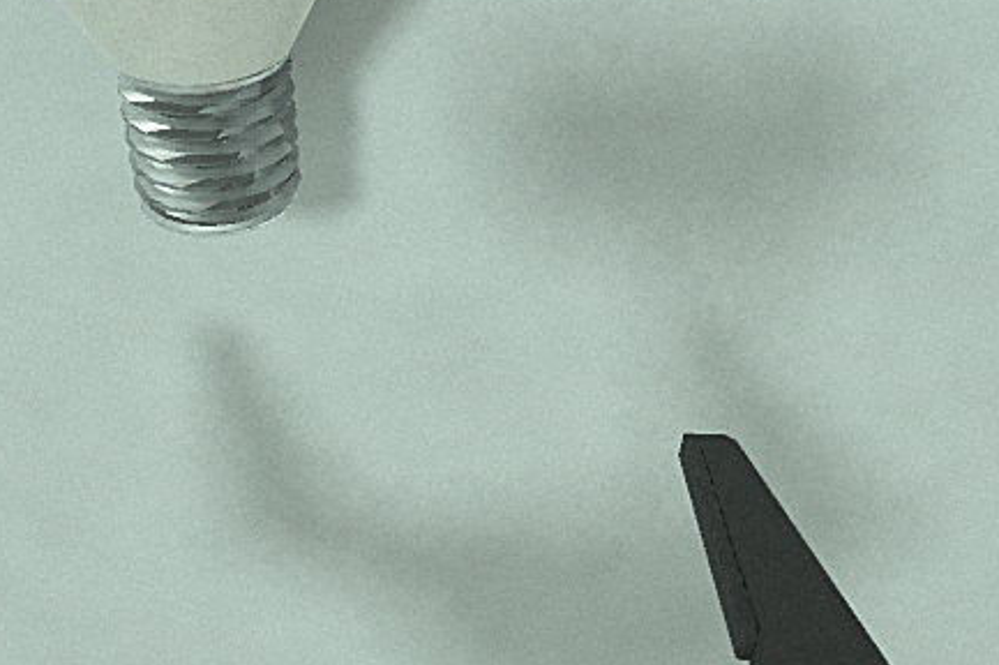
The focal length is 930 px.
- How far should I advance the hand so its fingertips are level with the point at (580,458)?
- 0.068m.
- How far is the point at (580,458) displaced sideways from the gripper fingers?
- 0.050m to the right.
